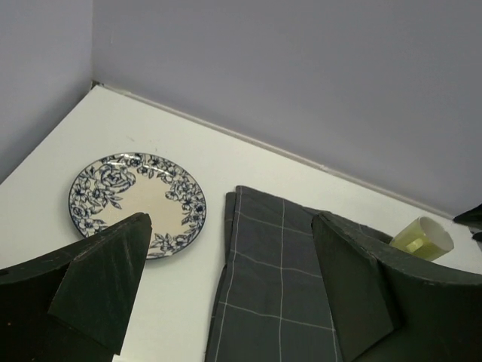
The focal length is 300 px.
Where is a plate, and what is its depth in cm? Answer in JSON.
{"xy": [121, 185], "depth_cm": 50.3}
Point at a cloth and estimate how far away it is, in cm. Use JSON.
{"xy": [272, 316], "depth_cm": 45.3}
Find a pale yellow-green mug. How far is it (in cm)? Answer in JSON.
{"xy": [424, 239], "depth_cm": 56.2}
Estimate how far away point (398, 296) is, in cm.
7.0
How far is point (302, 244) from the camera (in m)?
0.57
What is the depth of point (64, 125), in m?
0.55
